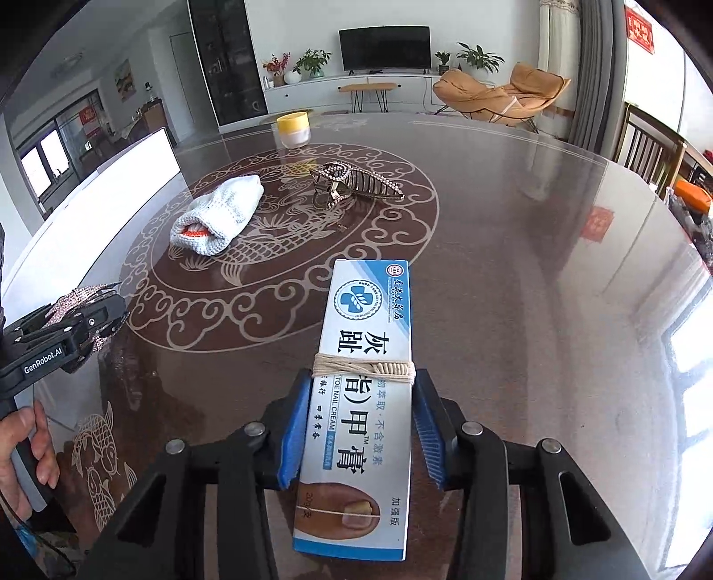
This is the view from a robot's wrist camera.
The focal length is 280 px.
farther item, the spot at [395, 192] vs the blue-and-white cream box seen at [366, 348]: the spot at [395, 192]
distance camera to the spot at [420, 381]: 102 mm
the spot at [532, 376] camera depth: 124 mm
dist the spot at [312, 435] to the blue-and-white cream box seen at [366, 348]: 42 mm
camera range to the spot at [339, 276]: 141 mm
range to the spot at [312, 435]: 93 mm
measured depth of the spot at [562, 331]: 137 mm
